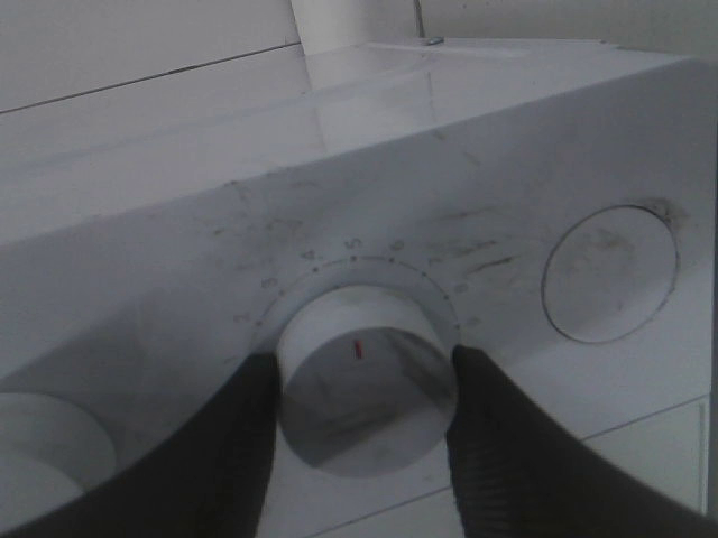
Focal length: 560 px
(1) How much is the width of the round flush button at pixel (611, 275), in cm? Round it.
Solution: A gripper closing on the round flush button at pixel (611, 275) needs an opening of about 4 cm.
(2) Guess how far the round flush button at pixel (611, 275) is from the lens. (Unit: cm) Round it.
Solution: The estimated depth of the round flush button at pixel (611, 275) from the camera is 14 cm.
